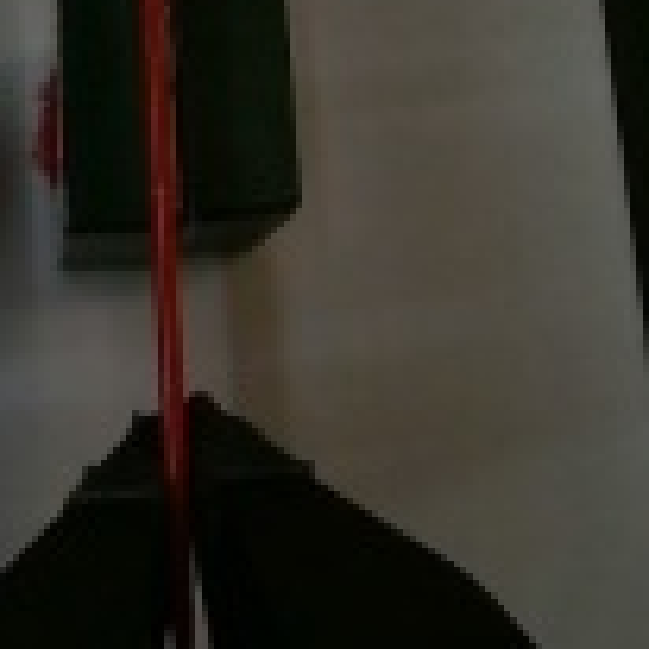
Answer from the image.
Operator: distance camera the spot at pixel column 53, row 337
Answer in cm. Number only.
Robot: 19.2
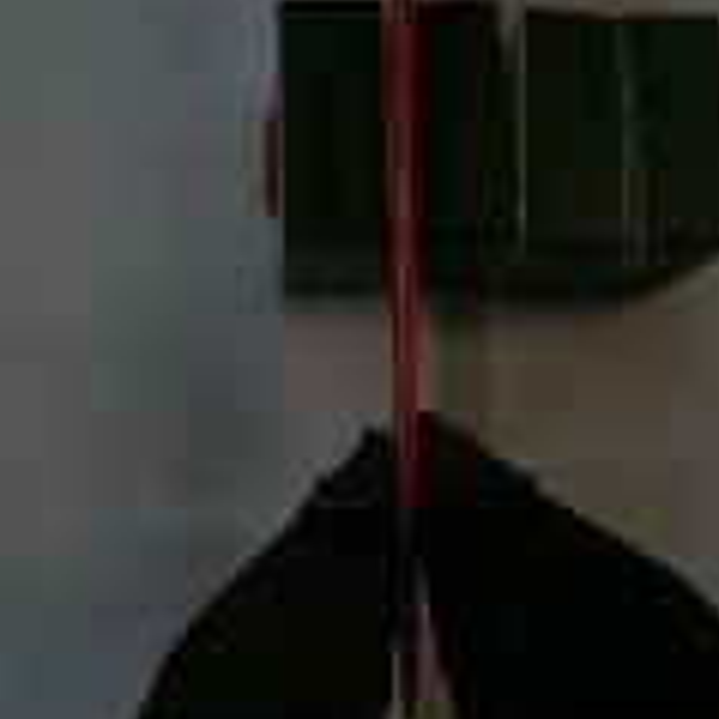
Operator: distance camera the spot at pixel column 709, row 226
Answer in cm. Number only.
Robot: 17.2
